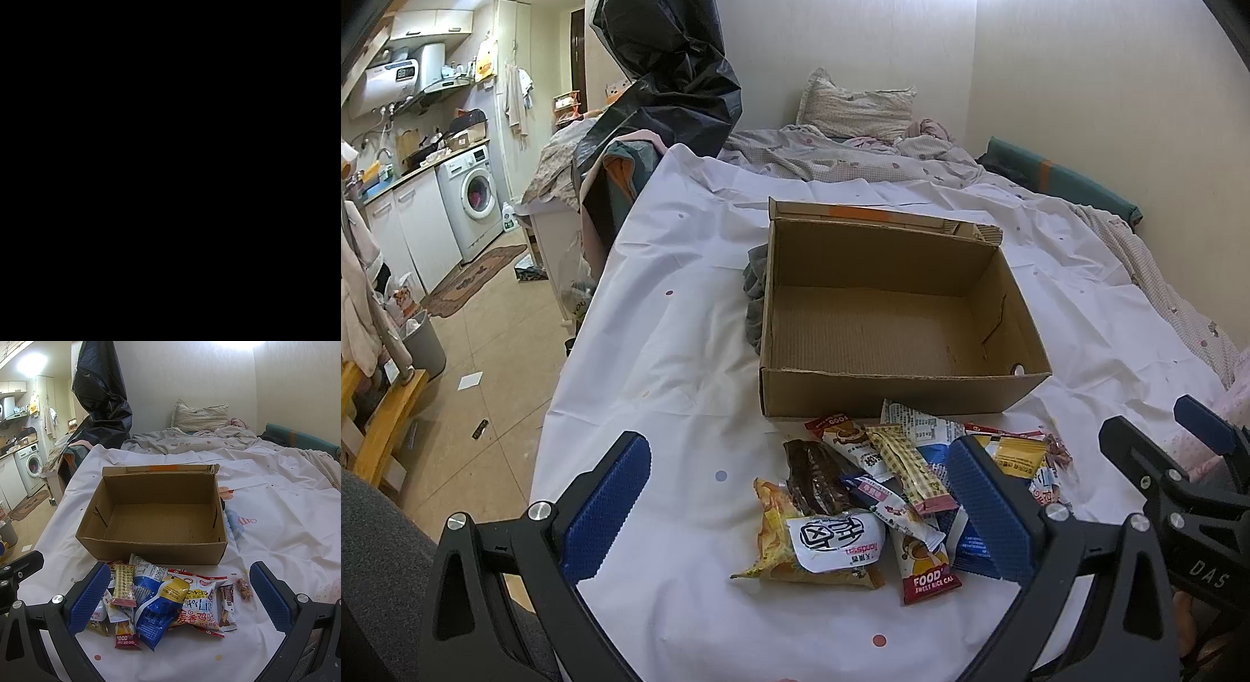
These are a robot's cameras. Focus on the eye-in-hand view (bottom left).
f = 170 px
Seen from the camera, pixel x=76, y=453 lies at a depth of 61.6 centimetres.
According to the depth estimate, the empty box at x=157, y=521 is 42.2 centimetres from the camera.
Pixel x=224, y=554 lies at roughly 34.3 centimetres from the camera.
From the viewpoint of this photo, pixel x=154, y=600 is 21.7 centimetres away.
